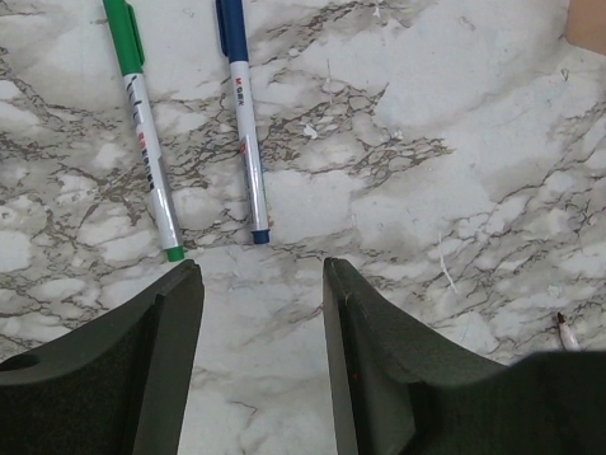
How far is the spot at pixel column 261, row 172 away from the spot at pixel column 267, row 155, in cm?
1.4 centimeters
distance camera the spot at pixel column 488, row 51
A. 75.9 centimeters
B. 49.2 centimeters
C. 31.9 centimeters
C.
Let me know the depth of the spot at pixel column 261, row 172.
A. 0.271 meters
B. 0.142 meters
A.
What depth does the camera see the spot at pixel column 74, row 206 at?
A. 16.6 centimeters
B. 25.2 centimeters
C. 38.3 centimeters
B.
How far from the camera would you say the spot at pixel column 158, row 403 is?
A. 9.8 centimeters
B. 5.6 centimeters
A.
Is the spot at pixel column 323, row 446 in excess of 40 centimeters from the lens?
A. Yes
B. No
B.
